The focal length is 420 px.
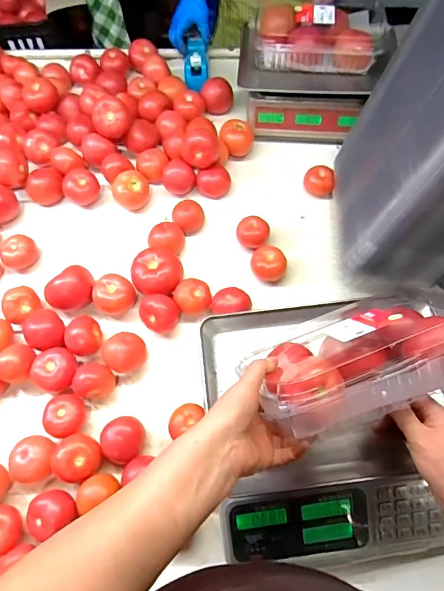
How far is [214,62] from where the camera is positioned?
3.600 feet

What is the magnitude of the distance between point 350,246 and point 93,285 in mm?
439

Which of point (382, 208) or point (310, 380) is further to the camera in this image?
point (382, 208)

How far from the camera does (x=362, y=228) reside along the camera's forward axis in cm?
63.9

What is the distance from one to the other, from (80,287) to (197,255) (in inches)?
9.18

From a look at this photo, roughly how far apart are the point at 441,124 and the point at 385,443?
39.2 centimetres

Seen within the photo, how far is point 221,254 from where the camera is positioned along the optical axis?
0.820m

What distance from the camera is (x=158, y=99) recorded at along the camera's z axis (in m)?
0.929

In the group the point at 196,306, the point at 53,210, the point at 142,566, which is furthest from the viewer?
the point at 53,210

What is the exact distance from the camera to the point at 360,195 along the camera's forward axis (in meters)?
0.660

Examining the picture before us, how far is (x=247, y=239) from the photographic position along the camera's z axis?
2.547 ft

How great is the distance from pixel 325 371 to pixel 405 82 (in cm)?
41.9

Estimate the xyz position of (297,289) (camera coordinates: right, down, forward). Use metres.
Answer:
(0.139, -0.011, 0.767)

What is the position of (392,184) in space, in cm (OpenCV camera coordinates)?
(23.2, -15.1, 56.7)

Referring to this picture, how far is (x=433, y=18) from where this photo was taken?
524 mm

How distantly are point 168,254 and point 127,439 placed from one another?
0.313 meters

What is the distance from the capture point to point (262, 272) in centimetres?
74.2

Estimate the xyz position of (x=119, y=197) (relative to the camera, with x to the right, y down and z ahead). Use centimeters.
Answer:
(-20.1, -19.2, 81.6)

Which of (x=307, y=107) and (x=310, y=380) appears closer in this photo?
(x=310, y=380)

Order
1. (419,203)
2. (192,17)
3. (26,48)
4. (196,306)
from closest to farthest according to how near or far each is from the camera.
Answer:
(419,203)
(196,306)
(192,17)
(26,48)

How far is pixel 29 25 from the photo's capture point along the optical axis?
1269 mm

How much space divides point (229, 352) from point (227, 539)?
0.238 metres

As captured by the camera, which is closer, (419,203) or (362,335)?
(362,335)
